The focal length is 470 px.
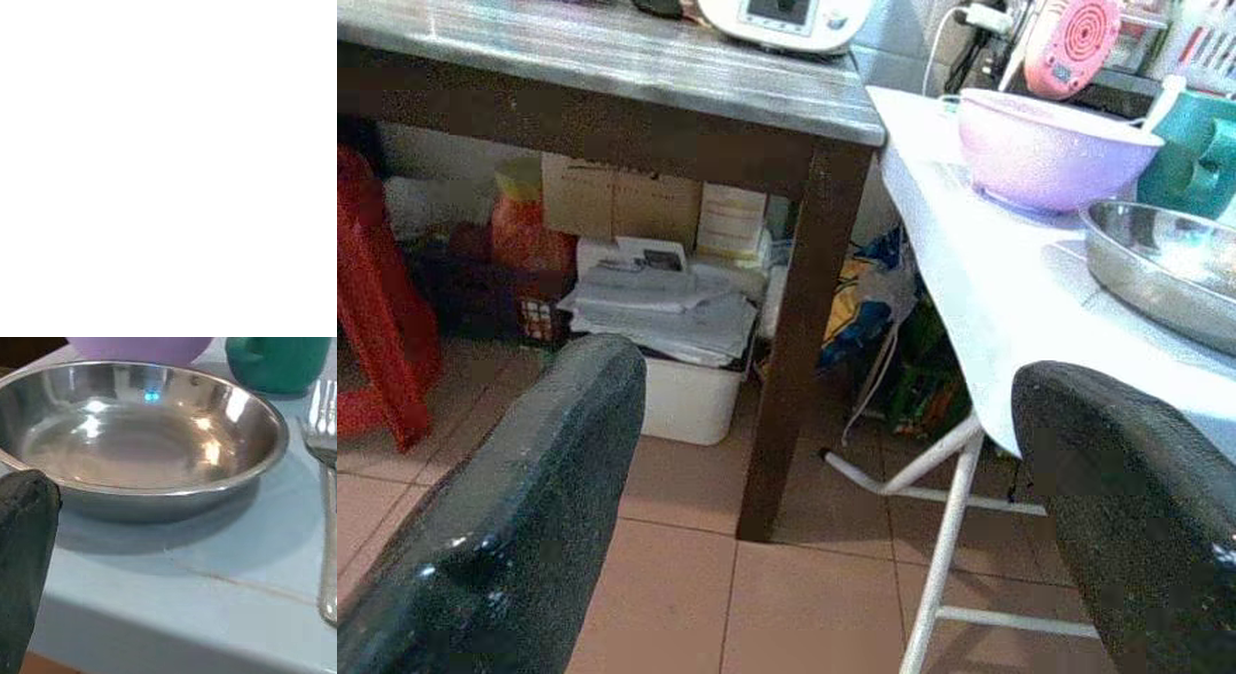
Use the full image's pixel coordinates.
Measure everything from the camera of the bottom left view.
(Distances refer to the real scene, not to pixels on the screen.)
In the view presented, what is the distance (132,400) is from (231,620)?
0.572ft

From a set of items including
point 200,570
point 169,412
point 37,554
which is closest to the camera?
point 37,554

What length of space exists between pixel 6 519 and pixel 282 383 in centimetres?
30.5

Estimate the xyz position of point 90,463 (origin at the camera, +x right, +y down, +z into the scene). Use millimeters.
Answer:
(-41, -22, 246)

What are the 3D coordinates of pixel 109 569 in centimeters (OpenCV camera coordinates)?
(-2.3, 2.4, 18.1)

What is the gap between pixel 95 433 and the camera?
0.887ft

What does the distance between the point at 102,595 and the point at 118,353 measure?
0.212 m

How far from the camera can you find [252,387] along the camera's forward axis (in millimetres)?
349

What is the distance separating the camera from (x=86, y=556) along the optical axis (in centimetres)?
18.6

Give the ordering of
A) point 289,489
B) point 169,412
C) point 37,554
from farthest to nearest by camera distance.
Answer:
1. point 169,412
2. point 289,489
3. point 37,554

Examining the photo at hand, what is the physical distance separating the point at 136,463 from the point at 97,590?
0.097 meters

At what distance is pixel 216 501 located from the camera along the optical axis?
0.633ft

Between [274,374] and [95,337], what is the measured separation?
0.433ft

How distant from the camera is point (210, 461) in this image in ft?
0.831

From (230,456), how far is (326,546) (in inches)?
2.95

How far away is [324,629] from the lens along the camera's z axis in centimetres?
16.5

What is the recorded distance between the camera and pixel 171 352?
327mm

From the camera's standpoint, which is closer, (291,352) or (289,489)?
(289,489)

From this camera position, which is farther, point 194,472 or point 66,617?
point 194,472

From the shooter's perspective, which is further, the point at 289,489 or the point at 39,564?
the point at 289,489

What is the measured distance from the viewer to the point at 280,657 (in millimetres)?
154

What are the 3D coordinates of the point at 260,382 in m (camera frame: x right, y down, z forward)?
(0.069, -0.092, 0.342)

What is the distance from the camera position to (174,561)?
188 millimetres
